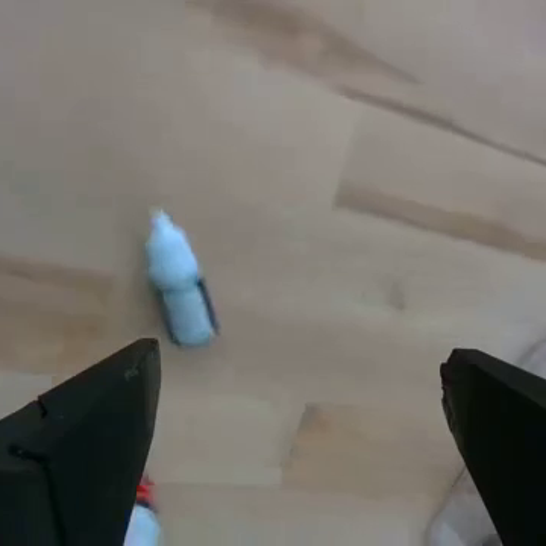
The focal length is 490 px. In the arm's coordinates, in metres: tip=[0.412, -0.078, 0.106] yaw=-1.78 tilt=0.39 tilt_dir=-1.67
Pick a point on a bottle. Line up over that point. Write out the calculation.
Bottle: at (175, 270)
Spot straight below the gripper: (198, 258)
Gap right in the image ≈ -0.012 m
Gap up in the image ≈ 0.000 m
Image right, in the arm's axes = (cos(yaw), sin(yaw)) = (cos(-1.78), sin(-1.78)) = (-0.208, -0.978)
Image up, in the arm's axes = (-sin(yaw), cos(yaw)) = (0.978, -0.208)
Move = gap right × image right + gap up × image up = -0.012 × (-0.208, -0.978) + 0.000 × (0.978, -0.208) = (0.002, 0.012) m
New position = tip + move = (0.412, -0.078) + (0.002, 0.012) = (0.414, -0.066) m
Length of the move = √(0.002² + 0.012²) = 0.012 m
Lined up before moving (within 0.02 m)? 0.012 < 0.02, so yes
